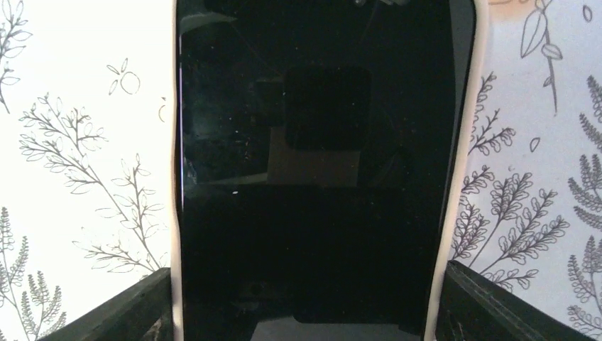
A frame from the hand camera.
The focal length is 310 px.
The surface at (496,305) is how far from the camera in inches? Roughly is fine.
3

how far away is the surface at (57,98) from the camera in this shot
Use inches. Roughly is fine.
3

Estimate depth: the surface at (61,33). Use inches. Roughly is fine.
3

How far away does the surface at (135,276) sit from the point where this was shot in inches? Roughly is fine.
4

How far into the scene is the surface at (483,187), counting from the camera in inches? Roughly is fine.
4

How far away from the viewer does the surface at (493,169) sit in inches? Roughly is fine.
4

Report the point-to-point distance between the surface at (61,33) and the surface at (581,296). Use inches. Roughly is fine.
7

